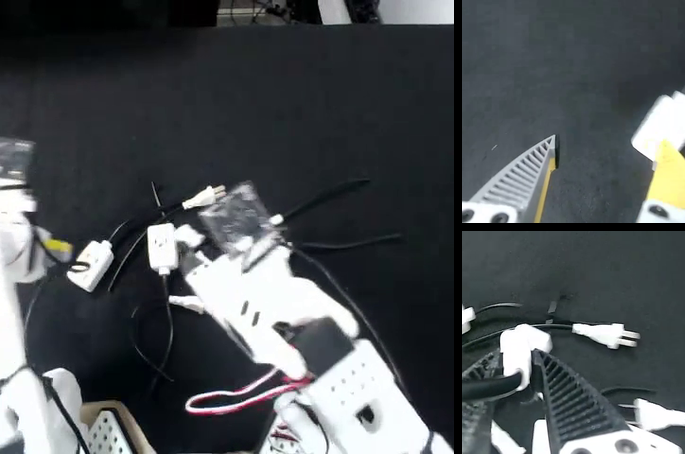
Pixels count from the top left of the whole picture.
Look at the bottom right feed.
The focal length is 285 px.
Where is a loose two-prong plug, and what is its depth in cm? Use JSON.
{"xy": [606, 334], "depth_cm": 24.7}
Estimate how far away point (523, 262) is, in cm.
30.4
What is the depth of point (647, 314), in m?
0.28
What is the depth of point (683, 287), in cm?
29.1
